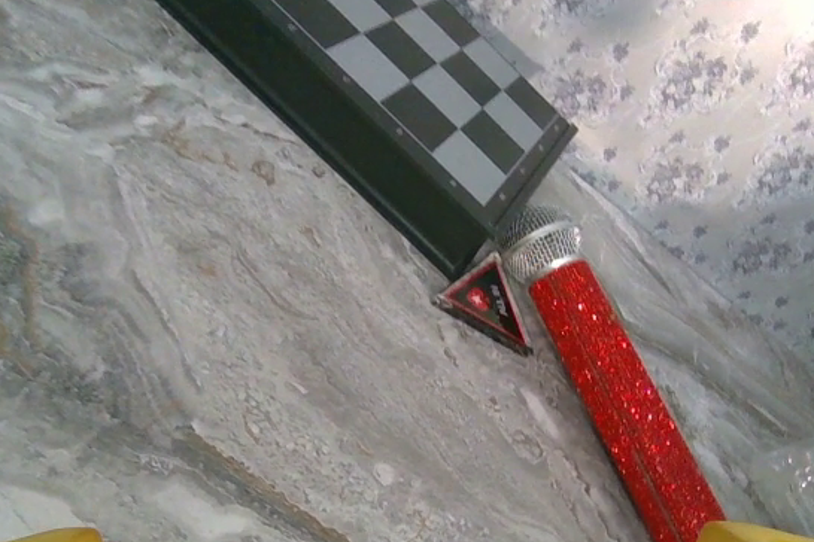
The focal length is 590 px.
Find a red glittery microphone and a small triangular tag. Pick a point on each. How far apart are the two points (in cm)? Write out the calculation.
Red glittery microphone: pixel (661, 475), depth ≈ 31.2 cm
Small triangular tag: pixel (479, 300), depth ≈ 33.7 cm
Offset across the image ≈ 13.4 cm
Depth offset = 33.7 − 31.2 = 2.5 cm
Total distance = √(offset across the image² + depth offset²) = √(13.4² + 2.5²) = 13.6 cm
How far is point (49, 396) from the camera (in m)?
0.203
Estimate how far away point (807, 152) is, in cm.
46.3
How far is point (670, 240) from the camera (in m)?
0.552
